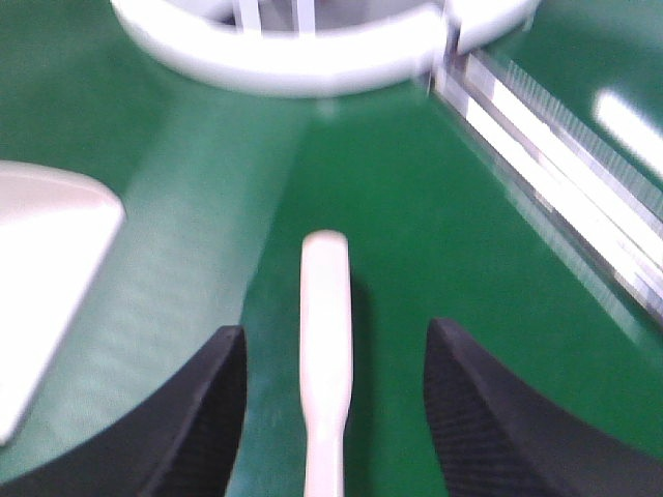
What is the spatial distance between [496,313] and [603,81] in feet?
1.244

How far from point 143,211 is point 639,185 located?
51.6 cm

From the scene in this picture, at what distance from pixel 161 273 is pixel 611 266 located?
0.418 metres

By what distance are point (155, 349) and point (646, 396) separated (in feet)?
1.306

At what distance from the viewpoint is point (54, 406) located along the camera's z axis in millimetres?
406

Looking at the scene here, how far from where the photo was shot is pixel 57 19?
28.78 inches

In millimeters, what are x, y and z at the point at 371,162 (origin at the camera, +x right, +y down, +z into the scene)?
(43, -75, 562)

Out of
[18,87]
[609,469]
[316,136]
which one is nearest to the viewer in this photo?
[609,469]

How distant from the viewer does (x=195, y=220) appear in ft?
1.689

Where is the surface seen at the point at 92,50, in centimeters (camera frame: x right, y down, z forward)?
(-31.8, -23.9, 68.5)

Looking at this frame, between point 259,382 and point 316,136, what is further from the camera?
point 316,136

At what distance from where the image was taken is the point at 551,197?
529 millimetres

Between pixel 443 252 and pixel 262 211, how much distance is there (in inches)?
7.30

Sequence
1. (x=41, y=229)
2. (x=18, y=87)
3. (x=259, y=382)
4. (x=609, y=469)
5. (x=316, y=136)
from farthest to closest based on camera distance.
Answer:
(x=18, y=87) → (x=316, y=136) → (x=41, y=229) → (x=259, y=382) → (x=609, y=469)

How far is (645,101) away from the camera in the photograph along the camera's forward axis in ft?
2.043

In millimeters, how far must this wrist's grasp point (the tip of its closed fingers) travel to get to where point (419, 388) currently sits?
314

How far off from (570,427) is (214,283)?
422 millimetres

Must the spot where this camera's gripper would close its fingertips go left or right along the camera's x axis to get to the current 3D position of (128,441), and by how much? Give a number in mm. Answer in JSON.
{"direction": "left", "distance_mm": 28}

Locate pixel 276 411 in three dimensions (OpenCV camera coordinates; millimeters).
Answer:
(-44, 142, 400)

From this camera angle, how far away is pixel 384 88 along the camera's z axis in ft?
2.052

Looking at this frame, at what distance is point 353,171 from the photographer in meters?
0.554

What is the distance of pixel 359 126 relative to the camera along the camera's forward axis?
593mm

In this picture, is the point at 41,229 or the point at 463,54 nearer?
the point at 41,229

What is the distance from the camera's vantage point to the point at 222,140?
581mm

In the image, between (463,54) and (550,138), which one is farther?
(463,54)

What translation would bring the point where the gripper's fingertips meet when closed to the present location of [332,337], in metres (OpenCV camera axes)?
(0.000, 0.049, 0.257)

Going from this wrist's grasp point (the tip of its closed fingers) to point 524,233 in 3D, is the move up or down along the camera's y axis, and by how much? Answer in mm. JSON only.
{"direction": "up", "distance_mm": 26}
